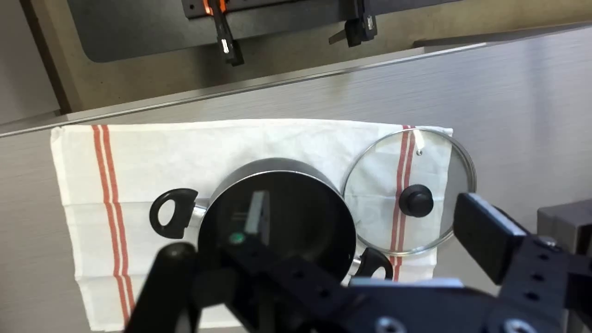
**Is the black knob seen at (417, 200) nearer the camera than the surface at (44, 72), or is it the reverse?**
the black knob seen at (417, 200)

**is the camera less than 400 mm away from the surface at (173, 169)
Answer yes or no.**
no

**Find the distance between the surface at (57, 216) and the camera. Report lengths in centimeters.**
60.3 cm

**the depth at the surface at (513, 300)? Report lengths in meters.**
0.083 m

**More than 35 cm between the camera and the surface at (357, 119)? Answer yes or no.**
yes

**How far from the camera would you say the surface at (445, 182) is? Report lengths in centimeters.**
62.5 cm

